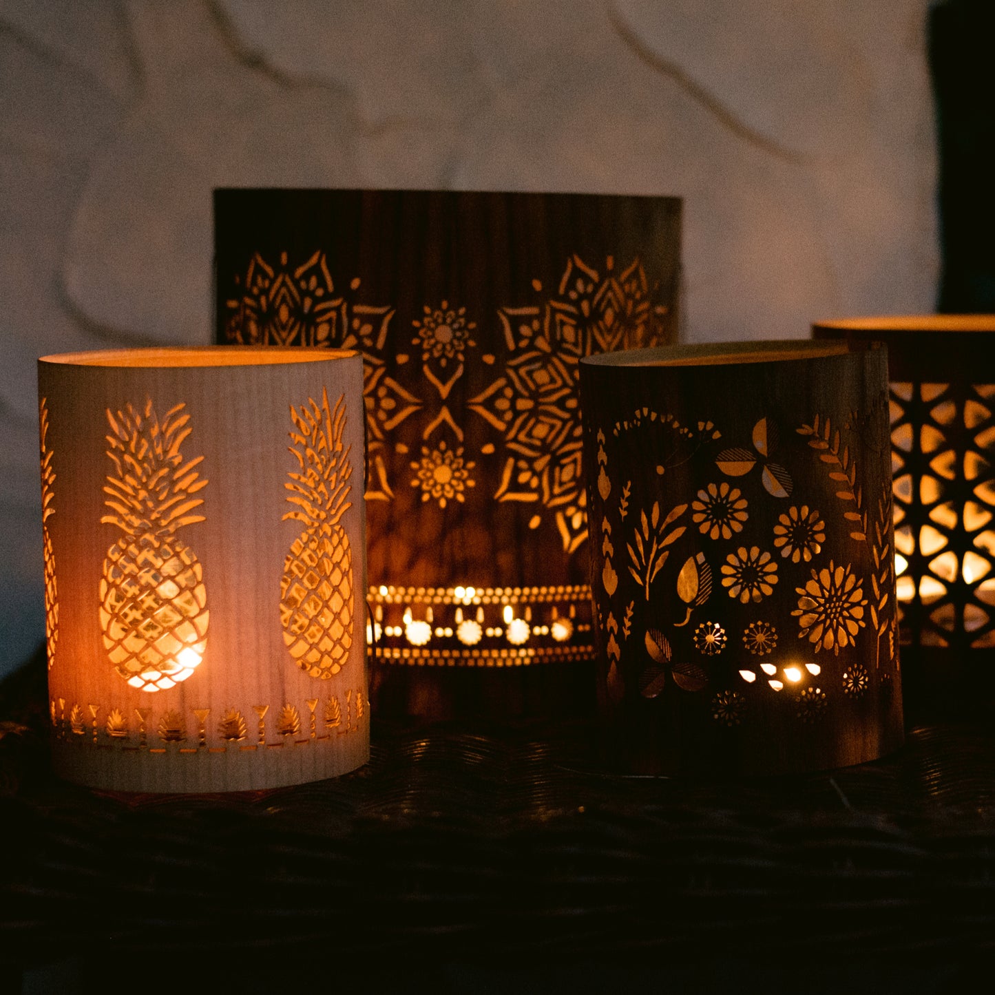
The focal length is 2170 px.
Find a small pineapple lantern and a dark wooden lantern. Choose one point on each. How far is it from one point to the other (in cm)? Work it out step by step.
Small pineapple lantern: pixel (203, 565), depth ≈ 55.4 cm
Dark wooden lantern: pixel (462, 405), depth ≈ 61.8 cm
Difference in the image plane ≈ 7.8 cm
Depth difference = 61.8 − 55.4 = 6.4 cm
Total distance = √(difference in the image plane² + depth difference²) = √(7.8² + 6.4²) = 10.1 cm
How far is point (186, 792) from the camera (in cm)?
56.0
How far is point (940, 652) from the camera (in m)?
0.634
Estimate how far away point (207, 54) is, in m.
0.801
